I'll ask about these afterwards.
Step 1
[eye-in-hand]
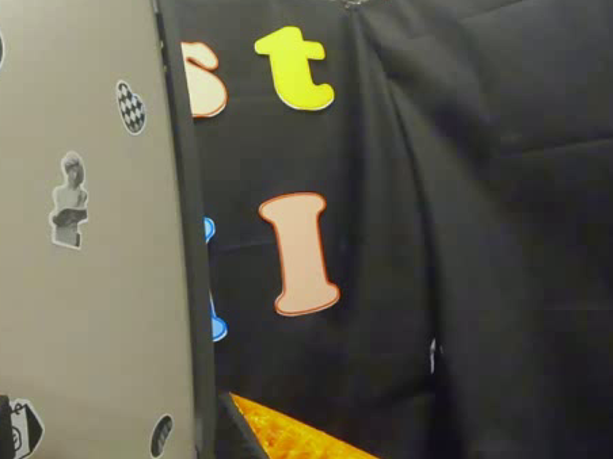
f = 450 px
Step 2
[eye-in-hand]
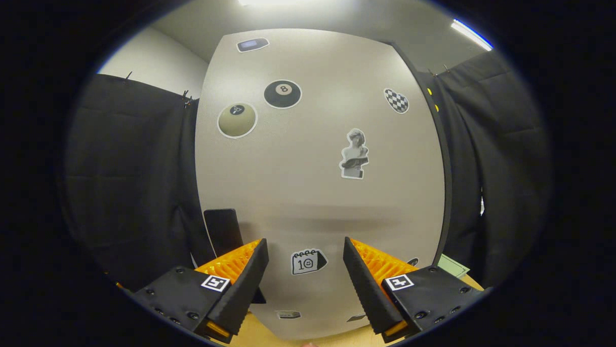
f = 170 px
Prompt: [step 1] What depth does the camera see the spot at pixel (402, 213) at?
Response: 99.9 centimetres

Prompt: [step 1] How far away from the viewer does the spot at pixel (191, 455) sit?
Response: 35.0 centimetres

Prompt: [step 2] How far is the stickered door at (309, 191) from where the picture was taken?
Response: 16.0 centimetres

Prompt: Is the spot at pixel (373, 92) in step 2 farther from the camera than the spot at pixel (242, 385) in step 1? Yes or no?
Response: no

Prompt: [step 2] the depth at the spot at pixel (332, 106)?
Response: 17.0 centimetres

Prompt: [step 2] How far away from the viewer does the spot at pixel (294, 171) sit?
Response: 15.9 centimetres

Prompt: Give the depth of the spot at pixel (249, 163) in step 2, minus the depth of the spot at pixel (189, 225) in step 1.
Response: -21.1 centimetres

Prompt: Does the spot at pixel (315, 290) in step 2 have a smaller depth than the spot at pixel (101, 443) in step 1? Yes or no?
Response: yes

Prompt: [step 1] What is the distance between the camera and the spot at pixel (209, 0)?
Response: 94.7 centimetres

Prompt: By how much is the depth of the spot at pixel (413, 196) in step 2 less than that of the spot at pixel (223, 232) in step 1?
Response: 68.5 centimetres

